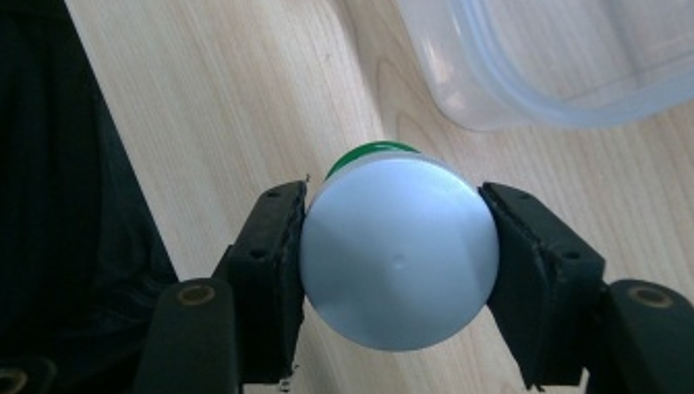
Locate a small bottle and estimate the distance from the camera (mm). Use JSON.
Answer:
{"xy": [396, 256], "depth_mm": 86}

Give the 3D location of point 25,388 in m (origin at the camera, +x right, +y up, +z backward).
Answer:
(-0.038, -0.023, -0.054)

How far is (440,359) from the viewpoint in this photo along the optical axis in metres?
0.23

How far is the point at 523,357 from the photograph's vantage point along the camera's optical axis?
7.9cm

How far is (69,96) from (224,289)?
285mm

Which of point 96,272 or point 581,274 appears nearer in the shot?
point 581,274

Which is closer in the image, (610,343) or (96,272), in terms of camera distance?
(610,343)

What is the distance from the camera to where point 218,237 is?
0.23 m

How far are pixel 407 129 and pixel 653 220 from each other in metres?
0.13

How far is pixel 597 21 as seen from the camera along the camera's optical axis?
0.706 ft

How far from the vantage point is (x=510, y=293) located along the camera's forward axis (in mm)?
84

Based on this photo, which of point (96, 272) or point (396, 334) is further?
point (96, 272)

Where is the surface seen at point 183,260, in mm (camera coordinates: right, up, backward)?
(-82, -32, -227)

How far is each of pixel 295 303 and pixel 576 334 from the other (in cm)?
4.9

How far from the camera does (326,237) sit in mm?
87

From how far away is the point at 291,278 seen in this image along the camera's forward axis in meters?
0.08

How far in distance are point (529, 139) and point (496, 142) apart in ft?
0.05

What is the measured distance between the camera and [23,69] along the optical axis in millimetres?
270
